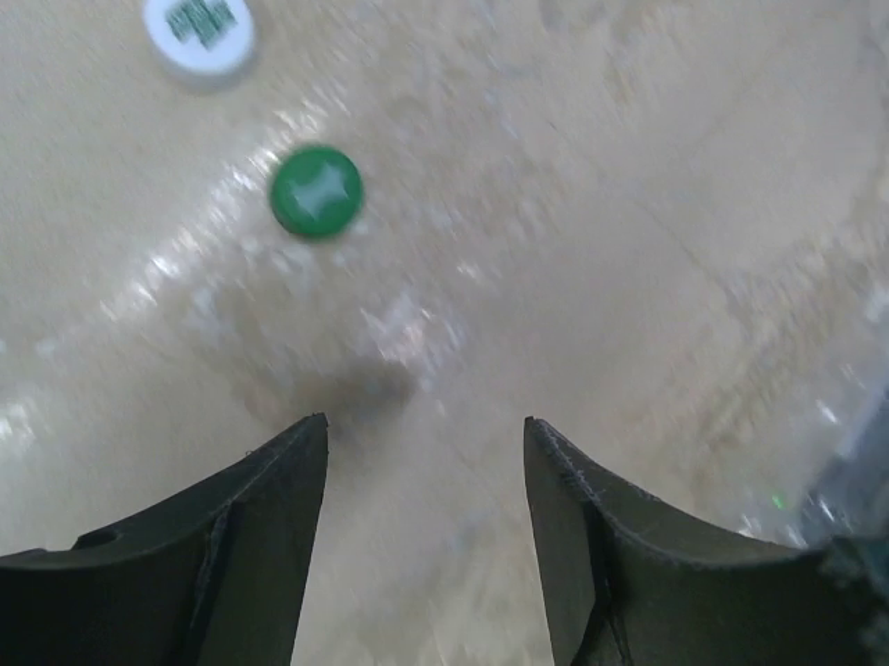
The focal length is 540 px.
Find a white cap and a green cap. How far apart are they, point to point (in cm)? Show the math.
White cap: at (197, 28), depth ≈ 15.4 cm
Green cap: at (317, 192), depth ≈ 16.8 cm
Gap in the image plane ≈ 5.4 cm
Depth gap = 16.8 - 15.4 = 1.4 cm
Straight-line distance = sqrt(gap in the image plane^2 + depth gap^2) = sqrt(5.4^2 + 1.4^2) = 5.6 cm
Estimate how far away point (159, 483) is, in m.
0.17
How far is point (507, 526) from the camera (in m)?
0.22
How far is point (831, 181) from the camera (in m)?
0.28
